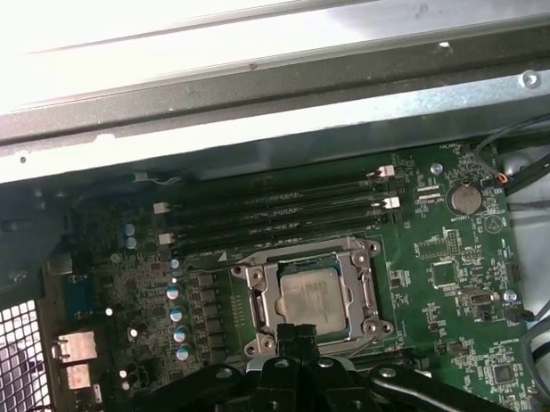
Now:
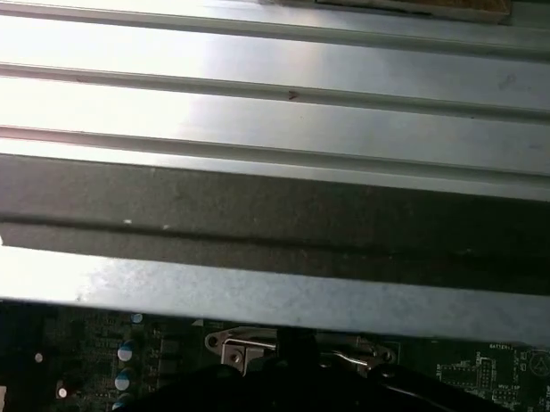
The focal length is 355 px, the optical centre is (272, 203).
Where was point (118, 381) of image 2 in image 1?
[172, 315]
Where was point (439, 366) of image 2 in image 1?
[416, 244]
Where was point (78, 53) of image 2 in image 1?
[73, 76]
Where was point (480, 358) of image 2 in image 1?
[445, 231]
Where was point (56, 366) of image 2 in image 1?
[122, 318]
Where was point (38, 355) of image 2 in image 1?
[108, 310]
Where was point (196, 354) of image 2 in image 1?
[227, 282]
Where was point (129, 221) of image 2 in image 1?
[170, 109]
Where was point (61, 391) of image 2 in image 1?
[132, 334]
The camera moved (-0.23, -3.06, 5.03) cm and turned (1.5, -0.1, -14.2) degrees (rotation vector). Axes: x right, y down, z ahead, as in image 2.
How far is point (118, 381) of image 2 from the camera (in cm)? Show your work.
Same point in image 1: (172, 315)
Lens distortion: small
With the camera's turn undone = (172, 315) rotated by (-1.5, 0.1, 14.2) degrees = (146, 297)
Disparity in y = 297 − 381 = -84 px
Pixels from centre = 297 − 203 = 94 px
Depth = (focal length × move down − pixels from centre × move ahead) / disparity = (355 × (-3.06) − 94 × 5.03) / (-84) = (-1086.3 − 472.82) / (-84) = -1559.12 / (-84) = 18.6 cm
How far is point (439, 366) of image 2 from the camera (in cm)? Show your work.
Same point in image 1: (416, 244)
Lens distortion: small
With the camera's turn undone = (416, 244) rotated by (-1.5, 0.1, 14.2) degrees = (402, 288)
Disparity in y = 288 − 366 = -78 px
Pixels from centre = 288 − 203 = 85 px
Depth = (focal length × move down − pixels from centre × move ahead) / disparity = (355 × (-3.06) − 85 × 5.03) / (-78) = (-1086.3 − 427.55) / (-78) = -1513.85 / (-78) = 19.4 cm
